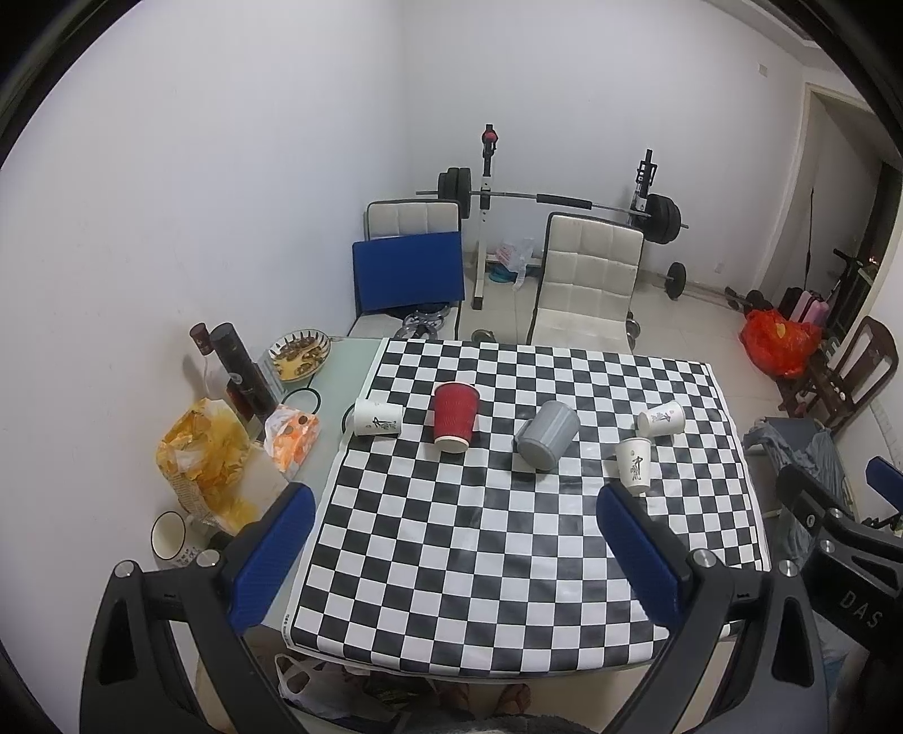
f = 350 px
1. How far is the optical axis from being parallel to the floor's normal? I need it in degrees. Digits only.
45
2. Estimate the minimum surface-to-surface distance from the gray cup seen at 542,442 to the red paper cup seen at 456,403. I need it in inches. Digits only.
3.1
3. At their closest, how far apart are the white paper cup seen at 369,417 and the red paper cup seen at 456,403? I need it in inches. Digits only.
2.5
